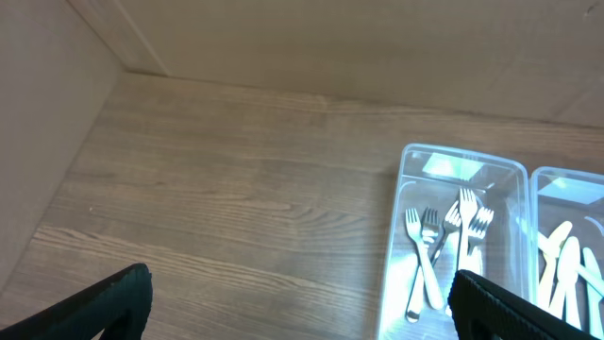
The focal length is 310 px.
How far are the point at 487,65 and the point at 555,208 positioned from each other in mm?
276

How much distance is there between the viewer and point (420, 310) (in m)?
0.481

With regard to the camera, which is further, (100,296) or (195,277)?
(195,277)

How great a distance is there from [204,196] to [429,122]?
0.470 metres

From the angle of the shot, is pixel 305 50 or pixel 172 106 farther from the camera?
pixel 172 106

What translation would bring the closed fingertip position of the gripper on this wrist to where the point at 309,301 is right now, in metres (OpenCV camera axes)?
(0.010, 0.178, 0.402)

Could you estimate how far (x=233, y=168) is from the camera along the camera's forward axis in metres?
0.605

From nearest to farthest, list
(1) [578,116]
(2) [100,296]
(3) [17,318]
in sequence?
(2) [100,296] < (3) [17,318] < (1) [578,116]

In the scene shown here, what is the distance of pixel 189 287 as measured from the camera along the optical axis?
0.517 metres

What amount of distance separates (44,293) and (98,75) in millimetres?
440

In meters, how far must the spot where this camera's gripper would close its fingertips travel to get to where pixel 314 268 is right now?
0.442

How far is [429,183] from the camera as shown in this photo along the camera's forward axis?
0.564 metres

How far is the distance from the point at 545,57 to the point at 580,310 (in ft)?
1.276

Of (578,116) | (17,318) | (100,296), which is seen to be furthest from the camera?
(578,116)

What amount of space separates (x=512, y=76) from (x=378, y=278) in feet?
1.332

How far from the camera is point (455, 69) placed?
20.51 inches

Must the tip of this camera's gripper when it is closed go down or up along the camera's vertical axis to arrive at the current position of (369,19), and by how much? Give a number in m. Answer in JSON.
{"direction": "up", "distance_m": 0.263}

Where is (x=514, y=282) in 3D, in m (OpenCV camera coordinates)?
(0.337, 0.178, 0.483)

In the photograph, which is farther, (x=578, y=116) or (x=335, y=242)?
(x=578, y=116)

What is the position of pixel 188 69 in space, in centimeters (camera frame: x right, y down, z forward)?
(-25.3, -22.3, 66.9)

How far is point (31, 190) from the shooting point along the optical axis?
1.834ft

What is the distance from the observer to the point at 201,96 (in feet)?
2.240

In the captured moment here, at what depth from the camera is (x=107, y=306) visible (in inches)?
2.90

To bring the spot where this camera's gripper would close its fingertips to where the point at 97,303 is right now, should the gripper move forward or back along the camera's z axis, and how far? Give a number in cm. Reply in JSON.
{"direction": "back", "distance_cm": 2.5}

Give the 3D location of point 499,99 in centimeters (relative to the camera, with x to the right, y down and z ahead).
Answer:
(36.8, -13.4, 57.0)

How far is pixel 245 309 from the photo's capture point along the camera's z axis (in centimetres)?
49.8

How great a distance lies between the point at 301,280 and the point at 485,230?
326 mm
